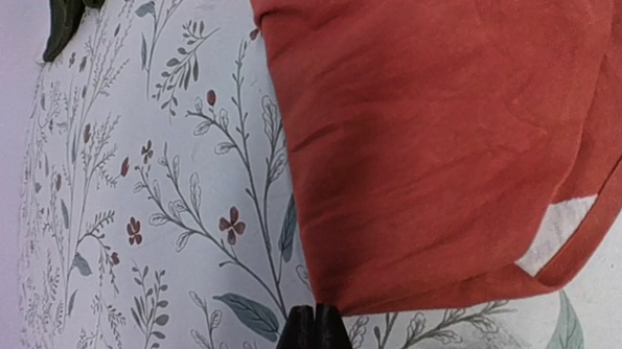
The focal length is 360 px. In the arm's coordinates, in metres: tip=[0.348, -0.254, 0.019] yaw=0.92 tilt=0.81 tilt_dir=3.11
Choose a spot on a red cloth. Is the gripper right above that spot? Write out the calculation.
Red cloth: pixel (459, 40)
Going straight down, the gripper lands at: (341, 307)
Error right in the picture ~ 0.043 m
Error up in the picture ~ 0.078 m
Picture right, in the arm's axes = (cos(yaw), sin(yaw)) = (cos(0.92), sin(0.92)) = (0.606, 0.796)
Picture up, in the arm's axes = (-sin(yaw), cos(yaw)) = (-0.796, 0.606)
Move = error right * picture right + error up * picture up = 0.043 * (0.606, 0.796) + 0.078 * (-0.796, 0.606) = (-0.036, 0.081) m
Target = tip + move = (0.348, -0.254) + (-0.036, 0.081) = (0.312, -0.173) m
Distance to move = sqrt((-0.036)**2 + 0.081**2) = 0.089 m
Lined up (within 0.02 m)? 0.089 >= 0.02, so no
